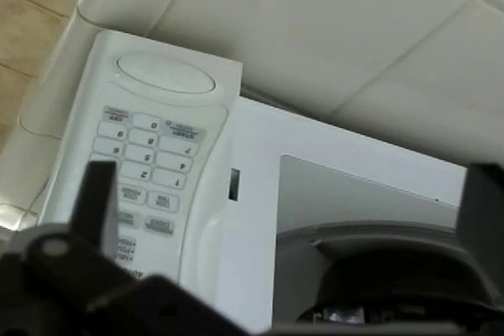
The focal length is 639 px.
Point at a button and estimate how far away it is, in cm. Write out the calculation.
Pixel: (164, 72)
Opposite edges: (118, 59), (215, 87)
Size in the image = sqrt((215 - 118)**2 + (87 - 59)**2) = 101 px
Real size ~ 6.5 cm
Distance = focal length * real size / size in the image = 639 * 6.5 / 101 = 41.1 cm
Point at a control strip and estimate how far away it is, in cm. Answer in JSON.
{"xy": [144, 164], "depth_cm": 36.9}
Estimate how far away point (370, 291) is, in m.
0.514
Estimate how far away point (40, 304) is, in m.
0.110
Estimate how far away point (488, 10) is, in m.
0.392
